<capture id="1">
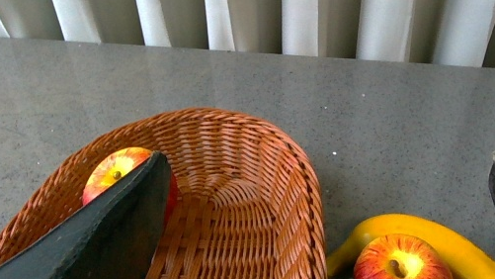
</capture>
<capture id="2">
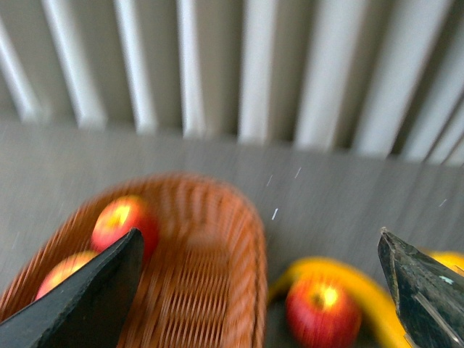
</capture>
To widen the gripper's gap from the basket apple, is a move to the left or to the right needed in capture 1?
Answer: Left.
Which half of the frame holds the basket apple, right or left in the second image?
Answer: Right.
